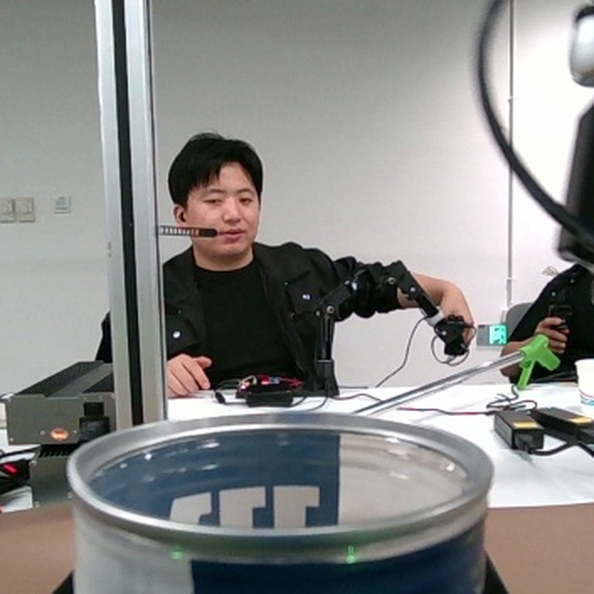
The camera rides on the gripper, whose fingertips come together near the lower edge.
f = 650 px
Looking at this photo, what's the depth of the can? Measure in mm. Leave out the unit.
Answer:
91
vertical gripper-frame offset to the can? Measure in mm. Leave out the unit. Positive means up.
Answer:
+37
